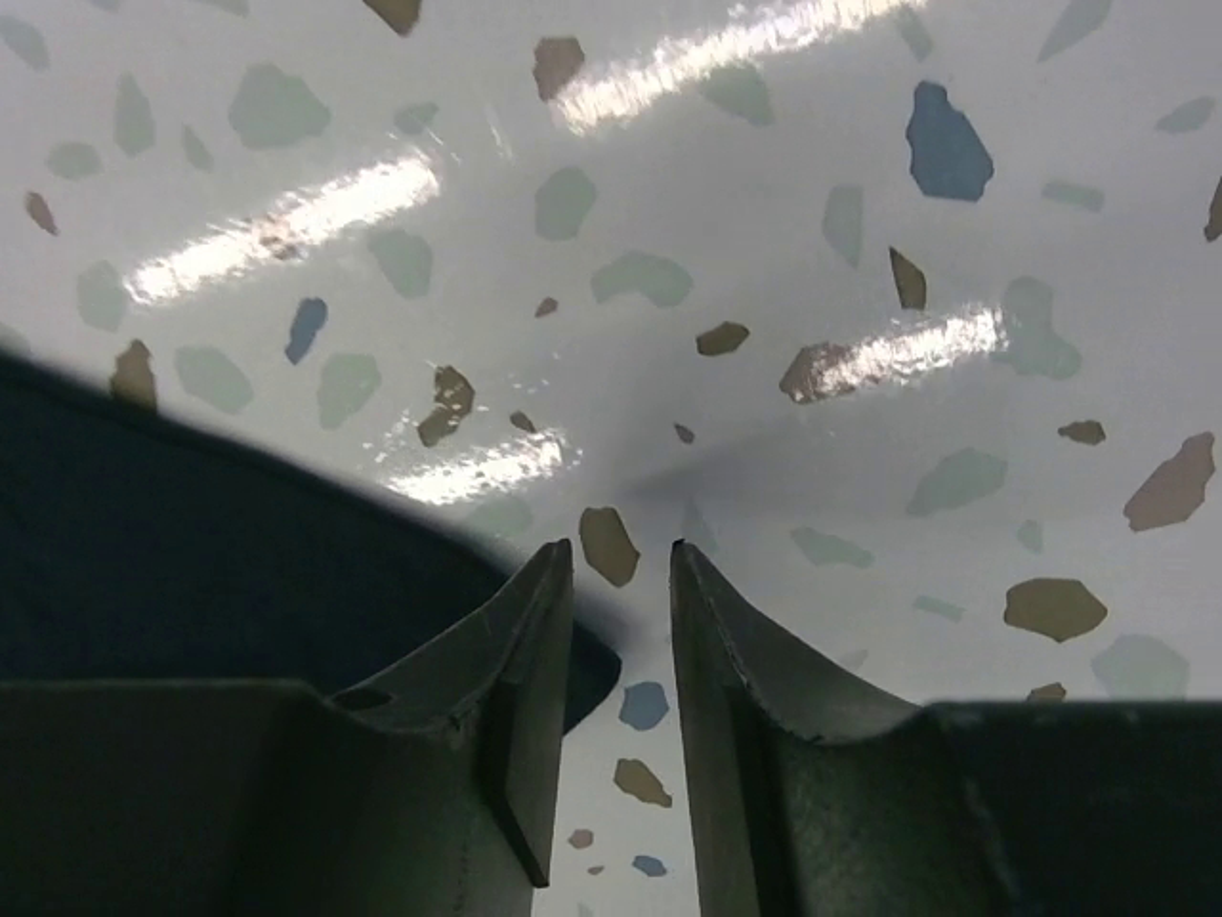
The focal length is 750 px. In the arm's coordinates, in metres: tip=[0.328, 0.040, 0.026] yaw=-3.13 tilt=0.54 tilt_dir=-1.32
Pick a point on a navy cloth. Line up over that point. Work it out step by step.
Navy cloth: pixel (172, 553)
Where the gripper would land: (632, 521)
Gap right in the picture ≈ -0.112 m
Gap up in the picture ≈ -0.014 m
Picture right, in the arm's axes = (cos(yaw), sin(yaw)) = (cos(-3.13), sin(-3.13)) = (-1.000, -0.012)
Picture up, in the arm's axes = (-sin(yaw), cos(yaw)) = (0.012, -1.000)
Move = gap right × picture right + gap up × picture up = -0.112 × (-1.000, -0.012) + (-0.014) × (0.012, -1.000) = (0.112, 0.015) m
New position = tip + move = (0.328, 0.040) + (0.112, 0.015) = (0.440, 0.055) m
Length of the move = √(0.112² + 0.015²) = 0.113 m
Lined up before moving (within 0.02 m)? 0.113 ≥ 0.02, so no
